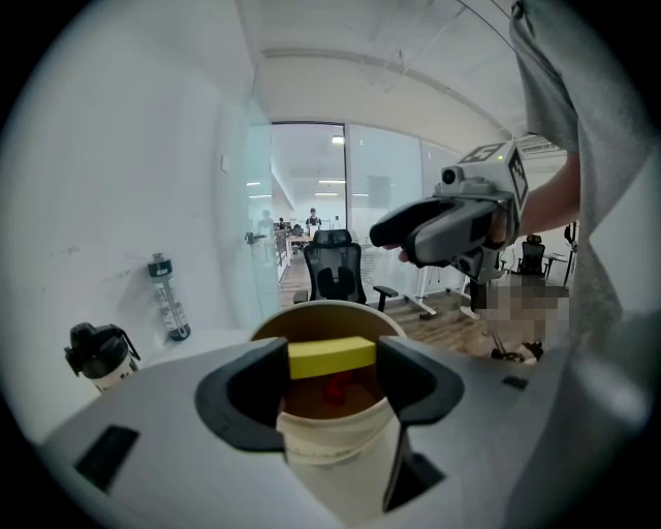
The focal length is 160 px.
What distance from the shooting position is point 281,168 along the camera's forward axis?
1.789 metres

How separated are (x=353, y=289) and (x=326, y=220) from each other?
1246 millimetres

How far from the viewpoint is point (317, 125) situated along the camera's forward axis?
1.581 metres

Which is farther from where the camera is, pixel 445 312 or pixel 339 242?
pixel 445 312

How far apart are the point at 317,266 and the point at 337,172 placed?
52.73 inches

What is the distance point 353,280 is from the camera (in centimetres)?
131.7

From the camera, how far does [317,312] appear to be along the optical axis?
0.763ft

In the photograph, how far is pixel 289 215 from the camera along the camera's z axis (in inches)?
85.70

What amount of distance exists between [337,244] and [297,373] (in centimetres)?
133.1

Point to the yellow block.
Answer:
[331, 356]

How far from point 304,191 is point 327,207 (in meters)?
0.398

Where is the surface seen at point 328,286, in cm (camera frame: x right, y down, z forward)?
(-2.0, 20.5, 128.4)

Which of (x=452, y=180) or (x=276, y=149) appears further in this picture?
(x=276, y=149)

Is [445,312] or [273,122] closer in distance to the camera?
[273,122]

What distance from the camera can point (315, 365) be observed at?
0.086 m

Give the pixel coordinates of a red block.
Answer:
(338, 387)

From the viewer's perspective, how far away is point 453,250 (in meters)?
0.103

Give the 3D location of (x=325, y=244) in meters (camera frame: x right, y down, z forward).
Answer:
(-0.050, -0.162, 1.386)

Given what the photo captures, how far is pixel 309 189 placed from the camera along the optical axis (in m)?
2.028
